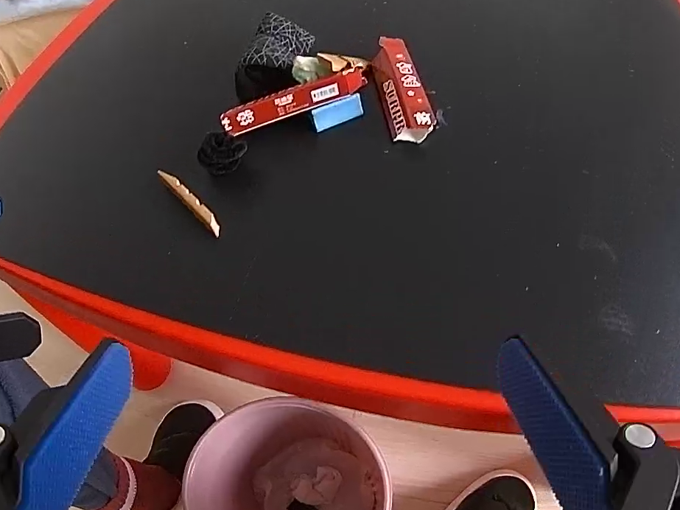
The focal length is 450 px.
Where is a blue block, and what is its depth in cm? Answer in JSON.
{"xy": [335, 115], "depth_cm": 27.0}
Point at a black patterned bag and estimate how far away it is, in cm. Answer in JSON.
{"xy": [270, 48], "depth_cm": 27.8}
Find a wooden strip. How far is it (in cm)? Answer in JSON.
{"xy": [188, 203], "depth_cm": 24.4}
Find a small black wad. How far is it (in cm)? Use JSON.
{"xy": [224, 158], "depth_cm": 25.3}
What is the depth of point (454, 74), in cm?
28.7
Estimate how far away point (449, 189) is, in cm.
23.3
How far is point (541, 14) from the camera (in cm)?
31.7
